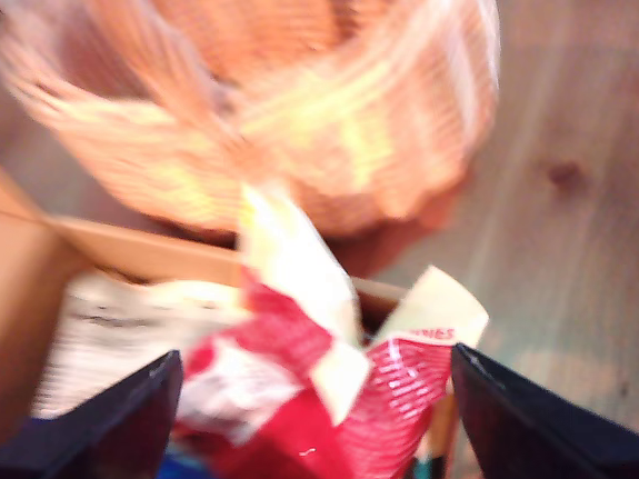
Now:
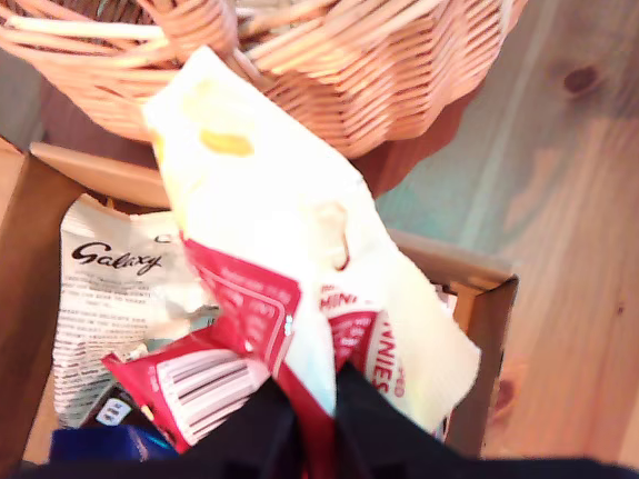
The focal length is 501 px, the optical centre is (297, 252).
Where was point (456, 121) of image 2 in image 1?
[445, 209]
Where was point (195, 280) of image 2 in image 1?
[186, 340]
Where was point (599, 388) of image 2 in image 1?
hidden
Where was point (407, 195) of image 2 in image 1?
[399, 274]
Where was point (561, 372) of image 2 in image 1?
hidden
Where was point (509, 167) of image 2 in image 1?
[498, 250]
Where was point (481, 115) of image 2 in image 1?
[469, 204]
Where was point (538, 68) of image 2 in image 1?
[522, 164]
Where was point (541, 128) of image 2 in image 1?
[528, 215]
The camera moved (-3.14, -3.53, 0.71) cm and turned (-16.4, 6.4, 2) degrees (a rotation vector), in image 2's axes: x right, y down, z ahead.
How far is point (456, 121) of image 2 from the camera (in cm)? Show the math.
In image 1: (445, 209)
Lens distortion: small
With the camera's turn undone = (445, 209) rotated by (16.4, -6.4, -2) degrees = (389, 55)
Disparity in x = 389 - 456 = -67 px
Pixels from centre = 389 - 297 = 92 px
Depth = (focal length · move right - pixels from centre · move ahead) / disparity = (501 · (-3.14) - 92 · 0.71) / (-67) = (-1573.14 - 65.32) / (-67) = -1638.46 / (-67) = 24.5 cm
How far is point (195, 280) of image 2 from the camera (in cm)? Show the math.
In image 1: (186, 340)
Lens distortion: small
With the camera's turn undone = (186, 340) rotated by (16.4, -6.4, -2) degrees = (127, 201)
Disparity in y = 201 - 280 = -79 px
Pixels from centre = 201 - 252 = -51 px
Depth = (focal length · move down - pixels from centre · move ahead) / disparity = (501 · (-3.53) - (-51) · 0.71) / (-79) = (-1768.53 - (-36.21)) / (-79) = -1732.32 / (-79) = 21.9 cm
